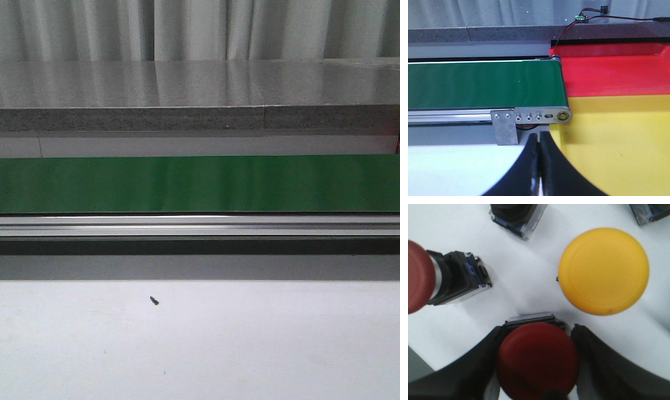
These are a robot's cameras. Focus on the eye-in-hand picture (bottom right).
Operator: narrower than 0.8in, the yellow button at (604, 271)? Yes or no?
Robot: no
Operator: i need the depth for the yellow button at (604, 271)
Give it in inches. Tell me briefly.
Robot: The range from the camera to the yellow button at (604, 271) is 3.4in.
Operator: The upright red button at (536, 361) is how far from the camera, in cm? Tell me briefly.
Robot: In this image, the depth of the upright red button at (536, 361) is roughly 9.2cm.
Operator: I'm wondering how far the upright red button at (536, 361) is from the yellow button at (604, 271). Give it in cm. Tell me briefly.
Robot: Going straight from the yellow button at (604, 271) to the upright red button at (536, 361) covers 5.0cm.
